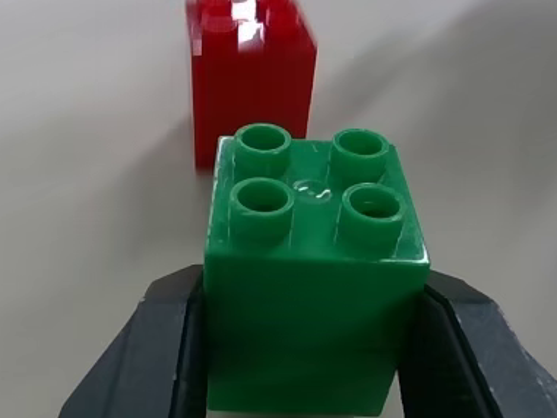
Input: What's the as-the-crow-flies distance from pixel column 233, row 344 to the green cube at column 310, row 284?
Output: ~1.8cm
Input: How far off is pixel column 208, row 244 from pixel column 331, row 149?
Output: ~3.2cm
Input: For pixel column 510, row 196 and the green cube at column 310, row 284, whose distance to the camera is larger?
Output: pixel column 510, row 196
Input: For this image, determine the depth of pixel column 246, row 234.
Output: ~8.4cm
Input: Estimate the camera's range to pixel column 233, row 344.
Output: ~9.3cm
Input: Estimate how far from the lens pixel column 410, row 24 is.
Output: ~23.8cm
